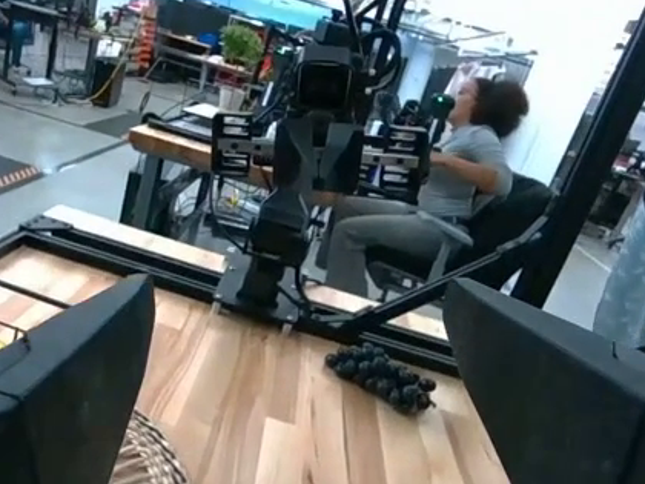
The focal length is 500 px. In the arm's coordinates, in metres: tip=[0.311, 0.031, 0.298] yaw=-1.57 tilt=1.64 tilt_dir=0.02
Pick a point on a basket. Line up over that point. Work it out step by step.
Basket: pixel (149, 463)
Where the gripper would land: below the image
Error right in the image ≈ -0.037 m
Error up in the image ≈ 0.259 m
Image right, in the arm's axes = (cos(yaw), sin(yaw)) = (cos(-1.57), sin(-1.57)) = (0.001, -1.000)
Image up, in the arm's axes = (-sin(yaw), cos(yaw)) = (1.000, 0.001)
Move = error right * image right + error up * image up = -0.037 * (0.001, -1.000) + 0.259 * (1.000, 0.001) = (0.259, 0.037) m
Goal = tip + move = (0.311, 0.031) + (0.259, 0.037) = (0.570, 0.068) m
Distance to move = sqrt(0.259^2 + 0.037^2) = 0.262 m
Lined up before the move (within 0.02 m)? 0.262 >= 0.02, so no
